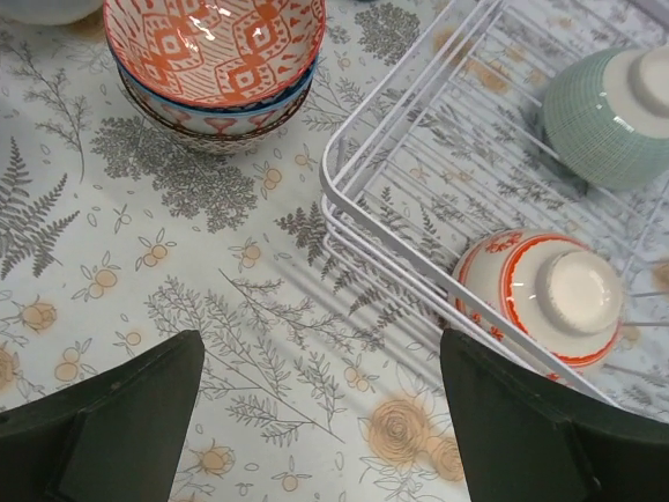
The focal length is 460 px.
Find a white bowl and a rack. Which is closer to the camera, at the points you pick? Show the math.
White bowl: pixel (541, 278), depth ≈ 25.5 cm
Rack: pixel (448, 172), depth ≈ 35.3 cm
Depths: 25.5 < 35.3
Closer to the camera: white bowl
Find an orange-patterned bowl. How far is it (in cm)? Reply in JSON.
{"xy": [200, 52], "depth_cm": 28.6}
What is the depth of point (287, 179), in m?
0.327
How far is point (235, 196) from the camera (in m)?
0.317
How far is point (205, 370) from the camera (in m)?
0.285
